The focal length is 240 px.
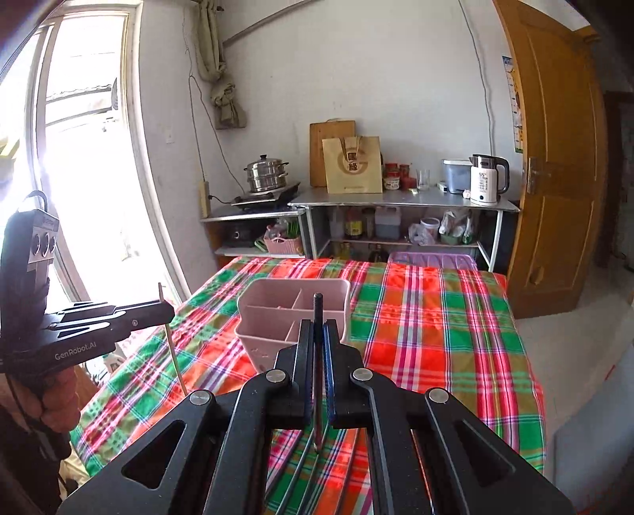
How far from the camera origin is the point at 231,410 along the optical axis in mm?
66

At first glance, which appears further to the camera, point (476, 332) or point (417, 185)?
point (417, 185)

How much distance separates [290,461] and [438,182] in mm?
1564

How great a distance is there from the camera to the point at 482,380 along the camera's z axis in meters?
0.273

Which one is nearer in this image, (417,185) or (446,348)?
(446,348)

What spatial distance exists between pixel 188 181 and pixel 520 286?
2.111 meters

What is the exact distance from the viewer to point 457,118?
1099 mm

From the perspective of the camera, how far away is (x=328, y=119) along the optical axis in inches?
54.57

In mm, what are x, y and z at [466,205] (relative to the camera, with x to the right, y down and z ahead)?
(706, -284, 954)

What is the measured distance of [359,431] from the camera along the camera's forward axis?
25.7cm

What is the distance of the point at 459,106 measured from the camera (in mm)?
1056

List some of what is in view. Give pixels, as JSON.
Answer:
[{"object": "black chopstick", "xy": [318, 380]}]

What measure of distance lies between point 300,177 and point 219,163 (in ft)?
1.950

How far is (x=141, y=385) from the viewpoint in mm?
340

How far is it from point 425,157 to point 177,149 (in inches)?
60.11

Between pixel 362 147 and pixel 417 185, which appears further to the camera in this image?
pixel 417 185

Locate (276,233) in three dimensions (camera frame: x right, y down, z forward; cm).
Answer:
(-22.7, -19.2, 140.5)

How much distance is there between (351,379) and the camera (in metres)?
0.078
